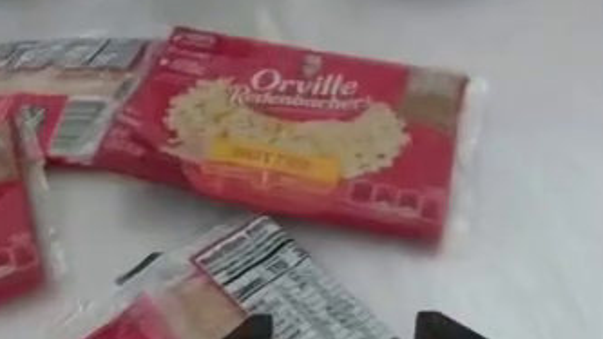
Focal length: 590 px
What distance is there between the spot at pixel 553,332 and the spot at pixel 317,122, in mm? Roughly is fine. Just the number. 133
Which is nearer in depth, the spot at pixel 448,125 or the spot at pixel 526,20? spot at pixel 448,125
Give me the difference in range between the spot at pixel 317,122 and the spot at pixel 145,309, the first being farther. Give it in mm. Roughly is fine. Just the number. 58
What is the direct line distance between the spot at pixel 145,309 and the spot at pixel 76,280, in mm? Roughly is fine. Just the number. 46
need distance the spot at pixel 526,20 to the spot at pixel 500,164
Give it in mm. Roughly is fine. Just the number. 114
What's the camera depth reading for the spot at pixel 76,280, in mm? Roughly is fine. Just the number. 242
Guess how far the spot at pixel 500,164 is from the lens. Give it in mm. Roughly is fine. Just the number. 266
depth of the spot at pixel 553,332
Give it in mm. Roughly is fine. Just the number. 206
